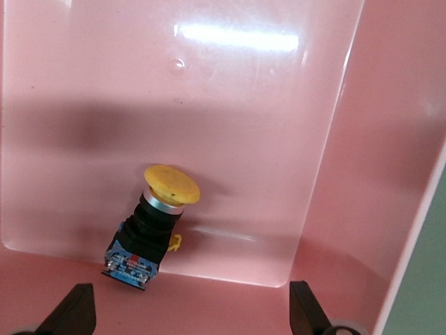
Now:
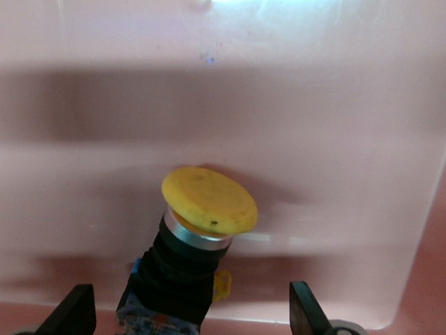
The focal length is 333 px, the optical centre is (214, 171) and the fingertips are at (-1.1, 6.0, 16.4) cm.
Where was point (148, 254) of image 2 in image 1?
[130, 218]
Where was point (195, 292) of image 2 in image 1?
[157, 241]
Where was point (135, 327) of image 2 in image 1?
[117, 264]
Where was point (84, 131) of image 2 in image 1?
[98, 140]
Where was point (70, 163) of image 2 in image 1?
[86, 159]
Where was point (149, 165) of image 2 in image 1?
[136, 163]
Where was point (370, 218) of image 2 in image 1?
[272, 208]
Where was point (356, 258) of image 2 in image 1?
[262, 235]
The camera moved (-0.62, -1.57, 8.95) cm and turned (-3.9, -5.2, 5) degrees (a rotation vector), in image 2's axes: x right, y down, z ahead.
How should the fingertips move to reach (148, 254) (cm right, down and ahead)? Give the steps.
Match in image 1: (130, 218)
Lens distortion: small
With the camera's turn undone = (130, 218) rotated by (3.9, 5.2, -5) degrees = (165, 200)
Shift in y = 200 - 254 = -54 px
Pixels from centre = 200 - 171 = 29 px
Depth = (focal length * move down - pixels from centre * move ahead) / shift = (333 * (-1.57) - 29 * 8.95) / (-54) = (-522.81 - 259.55) / (-54) = -782.36 / (-54) = 14.5 cm
Right of the camera = (x - centre x) * depth / focal length = (148 - 214) * 14.5 / 333 = -2.9 cm
Down from the camera = (y - centre y) * depth / focal length = (254 - 171) * 14.5 / 333 = 3.6 cm
Offset = (right, down, depth) - fingertips = (-2.9, 3.6, 14.5) - (-1.1, 6.0, 16.4) = (-1.8, -2.4, -1.9) cm
Would closing now pinch that exact spot? no
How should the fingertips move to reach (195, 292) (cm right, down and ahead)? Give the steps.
Match in image 1: (157, 241)
Lens distortion: small
With the camera's turn undone = (157, 241) rotated by (3.9, 5.2, -5) degrees = (193, 220)
Shift in y = 220 - 292 = -72 px
Pixels from centre = 220 - 171 = 49 px
Depth = (focal length * move down - pixels from centre * move ahead) / shift = (333 * (-1.57) - 49 * 8.95) / (-72) = (-522.81 - 438.55) / (-72) = -961.36 / (-72) = 13.4 cm
Right of the camera = (x - centre x) * depth / focal length = (195 - 214) * 13.4 / 333 = -0.8 cm
Down from the camera = (y - centre y) * depth / focal length = (292 - 171) * 13.4 / 333 = 4.9 cm
Offset = (right, down, depth) - fingertips = (-0.8, 4.9, 13.4) - (-1.1, 6.0, 16.4) = (0.3, -1.1, -3.0) cm
Would closing now pinch that exact spot? maybe
